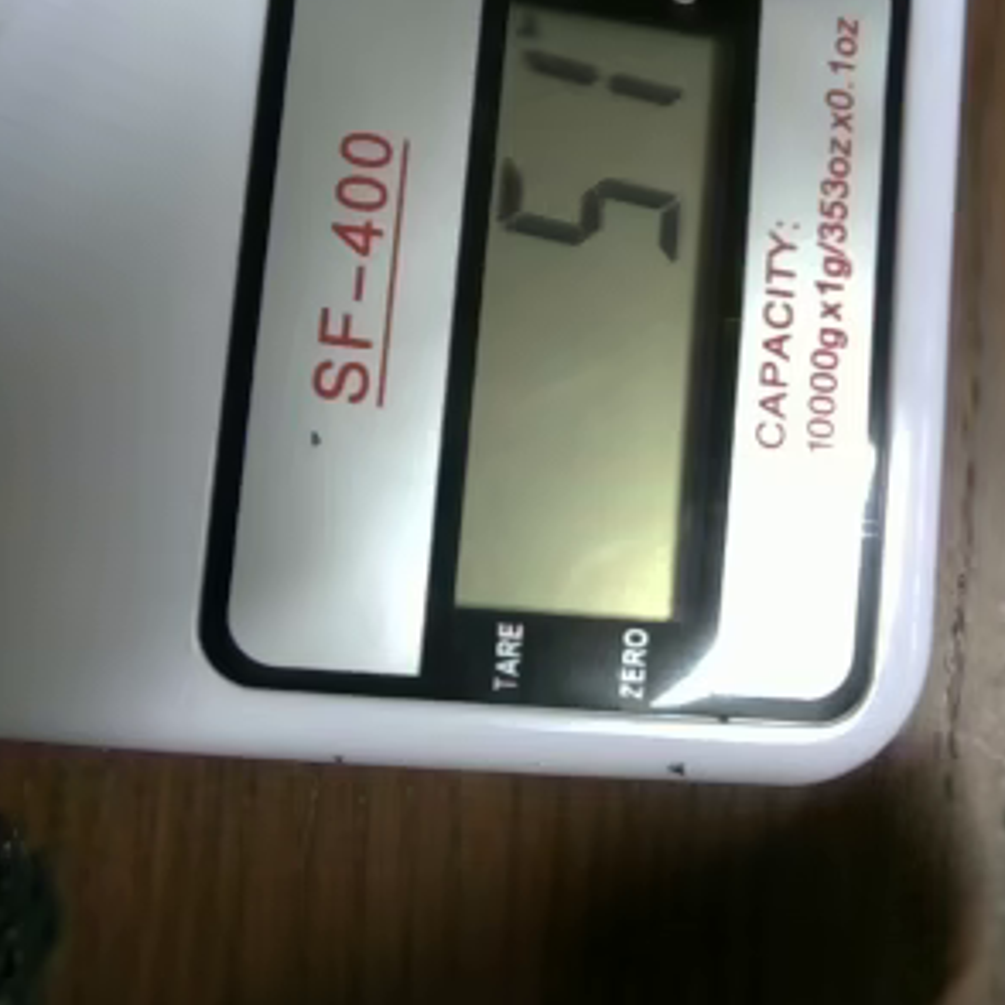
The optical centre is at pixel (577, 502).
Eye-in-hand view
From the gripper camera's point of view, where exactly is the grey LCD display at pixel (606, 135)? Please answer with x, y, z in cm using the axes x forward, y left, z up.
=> (9.7, -0.2, 3.2)
